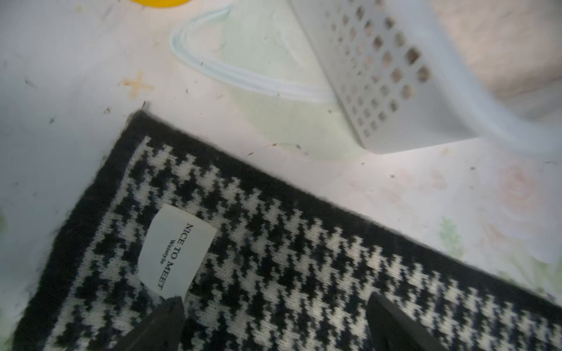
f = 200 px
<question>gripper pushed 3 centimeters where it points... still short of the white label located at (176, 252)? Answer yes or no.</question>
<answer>yes</answer>
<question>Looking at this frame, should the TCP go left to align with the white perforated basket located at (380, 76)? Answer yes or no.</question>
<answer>no</answer>
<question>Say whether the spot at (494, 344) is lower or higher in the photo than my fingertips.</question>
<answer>lower</answer>
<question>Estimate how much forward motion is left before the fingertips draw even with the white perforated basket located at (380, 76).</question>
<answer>6.1 centimeters</answer>
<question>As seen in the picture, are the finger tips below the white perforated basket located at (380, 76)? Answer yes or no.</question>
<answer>yes</answer>
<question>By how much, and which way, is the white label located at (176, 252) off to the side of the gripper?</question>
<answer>left by 7.0 centimeters</answer>
